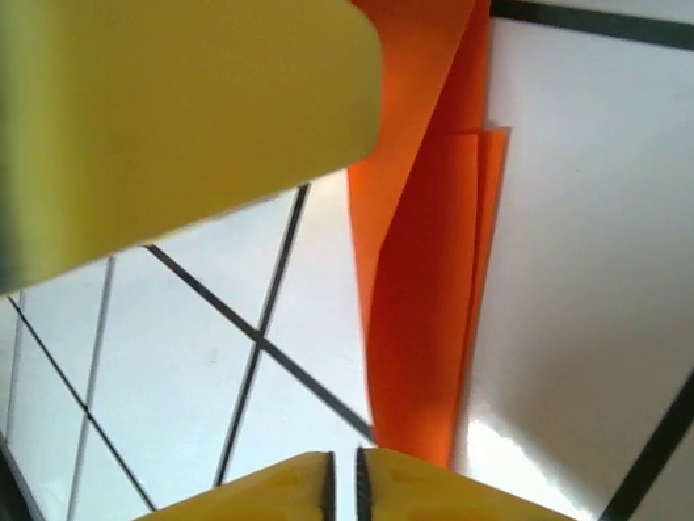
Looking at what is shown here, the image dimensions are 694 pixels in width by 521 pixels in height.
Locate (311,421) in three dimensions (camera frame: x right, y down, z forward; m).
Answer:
(-0.010, 0.045, 0.144)

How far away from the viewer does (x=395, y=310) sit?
12.2 centimetres

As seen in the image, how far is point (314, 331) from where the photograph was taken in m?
0.142

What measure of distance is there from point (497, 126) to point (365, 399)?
72 millimetres

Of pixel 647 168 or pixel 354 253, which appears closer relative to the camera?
pixel 647 168

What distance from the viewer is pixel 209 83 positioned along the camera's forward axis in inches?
1.74

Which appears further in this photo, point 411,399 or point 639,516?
point 411,399

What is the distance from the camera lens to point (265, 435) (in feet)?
0.516

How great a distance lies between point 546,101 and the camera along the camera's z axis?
0.100m

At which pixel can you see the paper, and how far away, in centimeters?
(428, 306), 11.6 centimeters

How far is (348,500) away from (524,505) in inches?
3.07

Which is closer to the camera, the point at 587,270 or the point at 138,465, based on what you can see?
the point at 587,270

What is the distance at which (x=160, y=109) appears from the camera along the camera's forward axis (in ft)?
0.137

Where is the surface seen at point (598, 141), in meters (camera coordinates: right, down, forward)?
(0.045, -0.021, 0.095)

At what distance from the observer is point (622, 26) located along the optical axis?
0.092 meters

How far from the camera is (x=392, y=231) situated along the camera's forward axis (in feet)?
0.401

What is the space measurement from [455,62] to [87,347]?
0.701 ft
